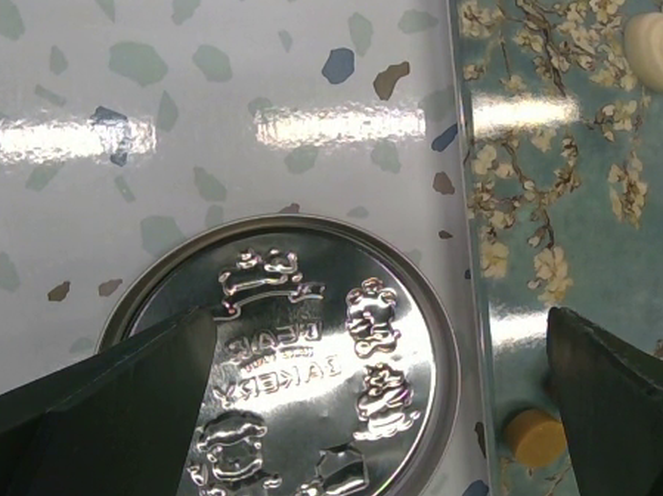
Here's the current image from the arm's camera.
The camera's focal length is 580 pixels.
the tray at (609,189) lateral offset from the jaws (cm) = right 10
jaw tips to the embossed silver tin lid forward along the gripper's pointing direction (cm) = 2
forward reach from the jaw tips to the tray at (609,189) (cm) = 11
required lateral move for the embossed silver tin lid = left
